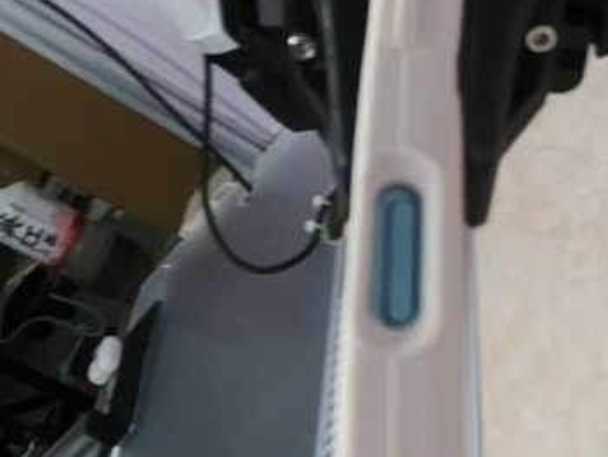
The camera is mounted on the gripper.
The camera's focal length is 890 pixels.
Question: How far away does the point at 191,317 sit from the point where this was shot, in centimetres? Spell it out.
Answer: Eighty-two centimetres.

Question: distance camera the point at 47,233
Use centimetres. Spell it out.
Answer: One hundred centimetres.

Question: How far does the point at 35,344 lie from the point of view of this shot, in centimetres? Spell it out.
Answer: Three hundred sixty-four centimetres.

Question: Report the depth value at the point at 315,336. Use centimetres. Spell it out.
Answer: Fifty-seven centimetres.

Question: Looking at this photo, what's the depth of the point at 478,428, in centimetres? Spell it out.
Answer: Thirty-eight centimetres.

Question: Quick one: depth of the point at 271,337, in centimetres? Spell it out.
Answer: Sixty-three centimetres.

